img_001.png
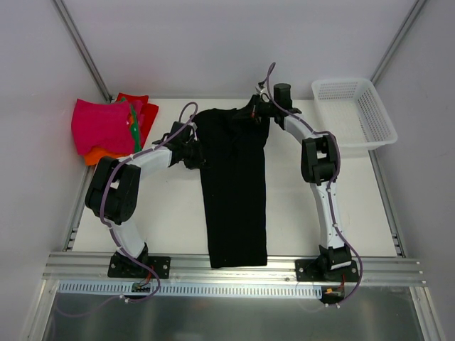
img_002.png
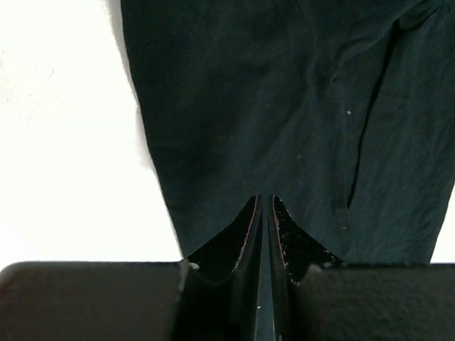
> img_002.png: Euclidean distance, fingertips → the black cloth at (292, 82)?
Approximately 2.7 in
